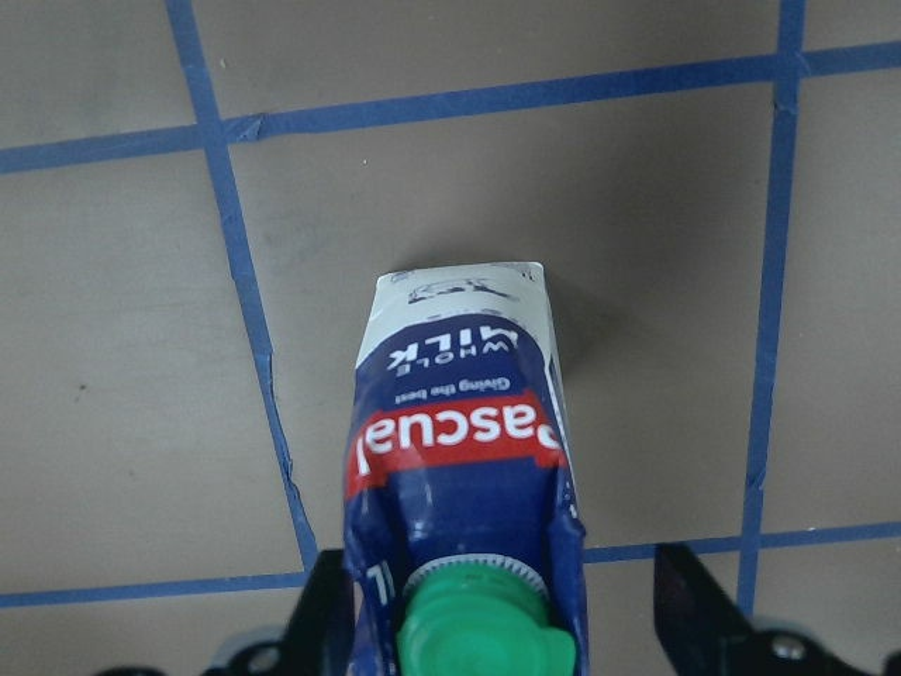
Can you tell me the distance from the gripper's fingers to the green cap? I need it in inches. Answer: approximately 1.4 inches
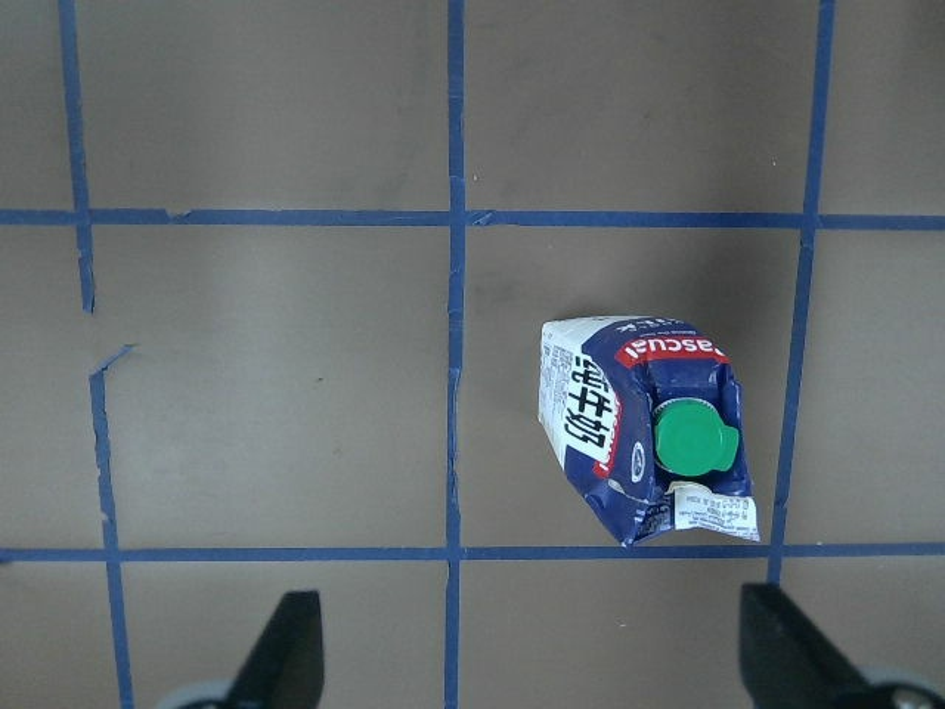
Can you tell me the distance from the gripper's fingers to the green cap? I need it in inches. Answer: approximately 6.0 inches
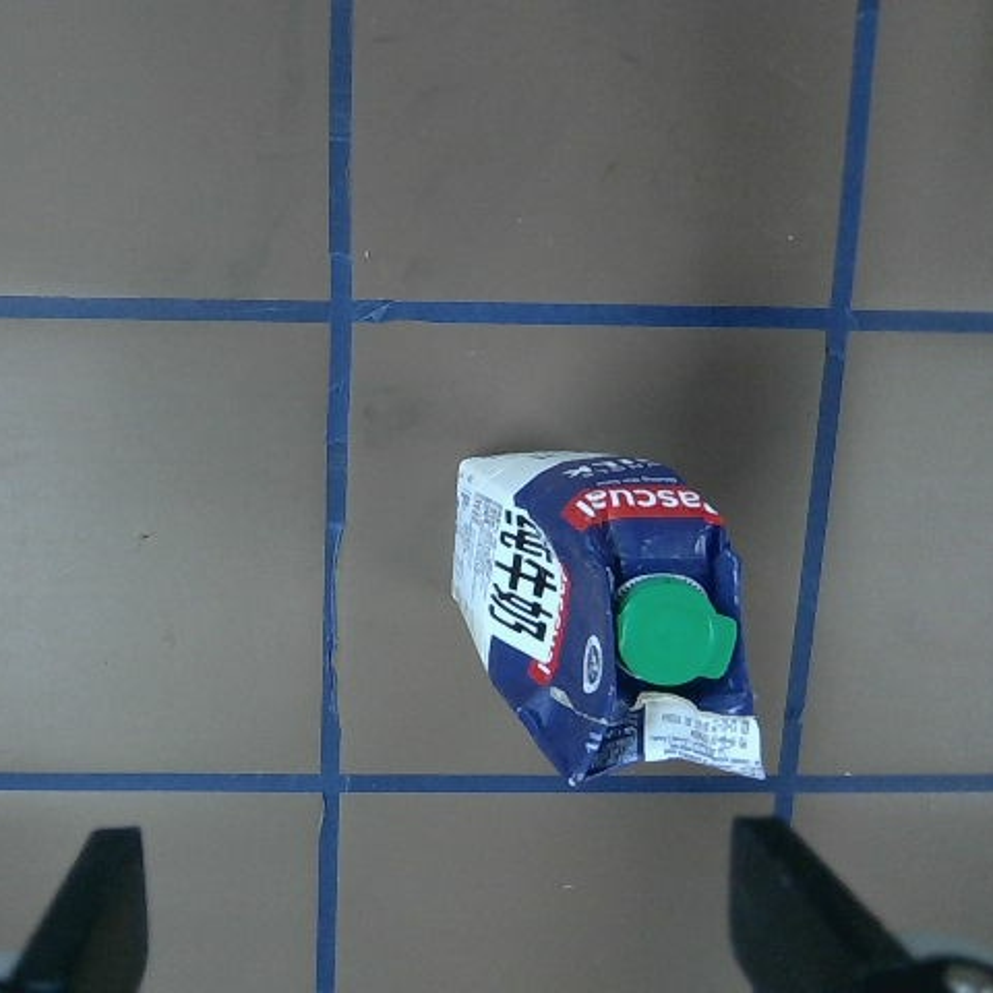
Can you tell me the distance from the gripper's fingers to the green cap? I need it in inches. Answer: approximately 5.8 inches
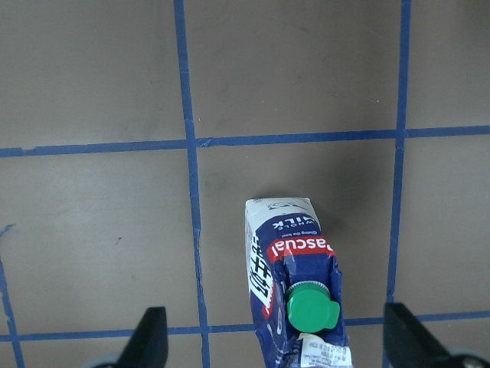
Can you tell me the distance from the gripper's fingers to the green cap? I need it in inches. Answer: approximately 3.4 inches
